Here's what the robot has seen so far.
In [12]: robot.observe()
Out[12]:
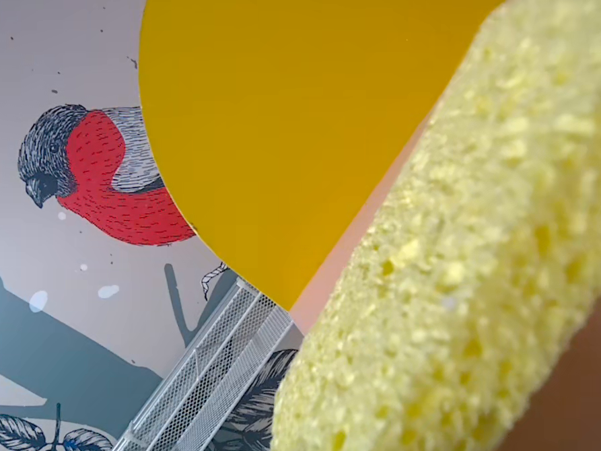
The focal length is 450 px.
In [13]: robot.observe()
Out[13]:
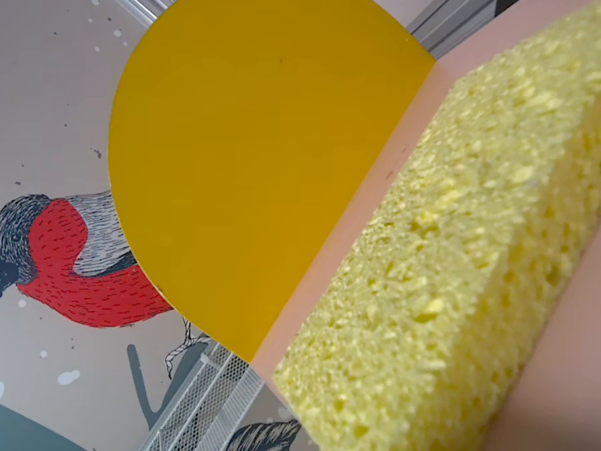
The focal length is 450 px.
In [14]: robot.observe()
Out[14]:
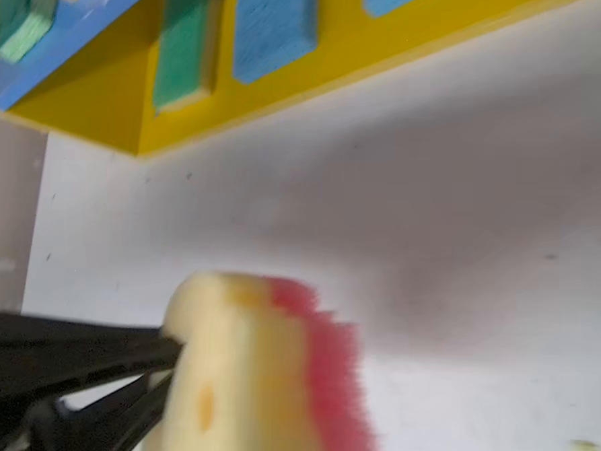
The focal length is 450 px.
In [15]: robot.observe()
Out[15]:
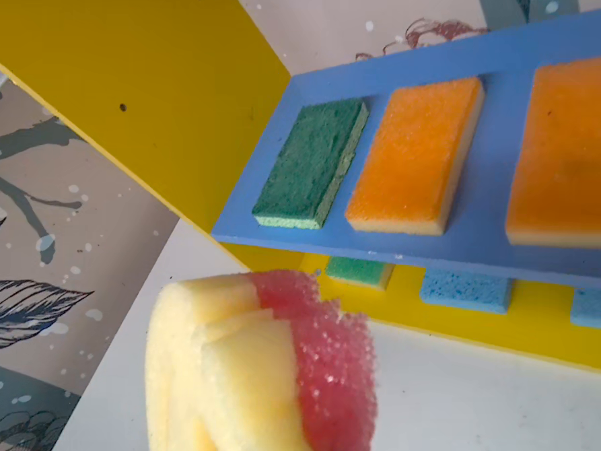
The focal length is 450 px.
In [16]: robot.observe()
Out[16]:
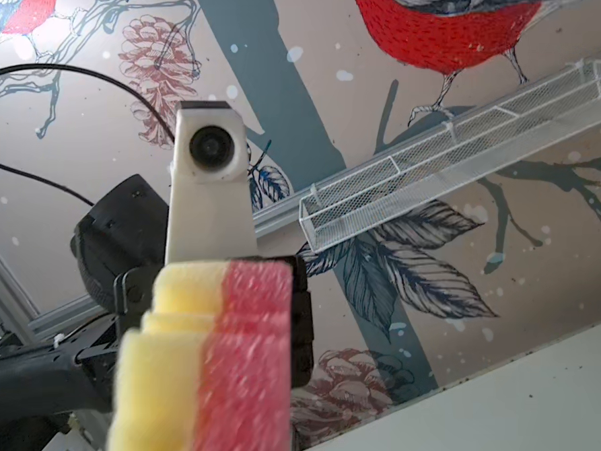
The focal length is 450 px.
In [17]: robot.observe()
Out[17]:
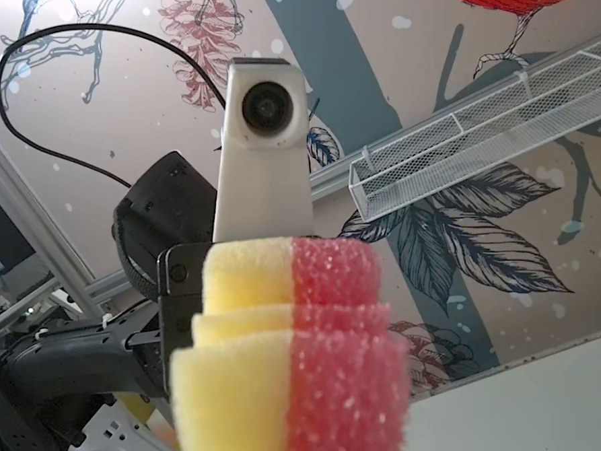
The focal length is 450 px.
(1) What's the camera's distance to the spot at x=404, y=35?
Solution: 58.9 cm
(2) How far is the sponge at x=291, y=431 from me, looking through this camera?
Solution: 6.9 cm
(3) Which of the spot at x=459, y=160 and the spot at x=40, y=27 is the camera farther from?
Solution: the spot at x=40, y=27
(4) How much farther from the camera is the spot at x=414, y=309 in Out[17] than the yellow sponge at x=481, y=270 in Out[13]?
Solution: 64.6 cm
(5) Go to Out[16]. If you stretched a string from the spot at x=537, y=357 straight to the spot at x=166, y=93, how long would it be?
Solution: 67.9 cm
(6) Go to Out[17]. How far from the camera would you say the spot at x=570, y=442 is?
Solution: 53.1 cm
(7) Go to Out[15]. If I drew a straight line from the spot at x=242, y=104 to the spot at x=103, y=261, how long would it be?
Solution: 43.3 cm
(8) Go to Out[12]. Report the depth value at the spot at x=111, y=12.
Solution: 54.9 cm
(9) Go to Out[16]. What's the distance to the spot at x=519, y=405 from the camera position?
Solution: 63.8 cm
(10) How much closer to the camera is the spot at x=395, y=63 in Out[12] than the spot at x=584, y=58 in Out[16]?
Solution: 42.4 cm
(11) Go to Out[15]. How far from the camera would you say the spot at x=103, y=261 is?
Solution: 76.5 cm
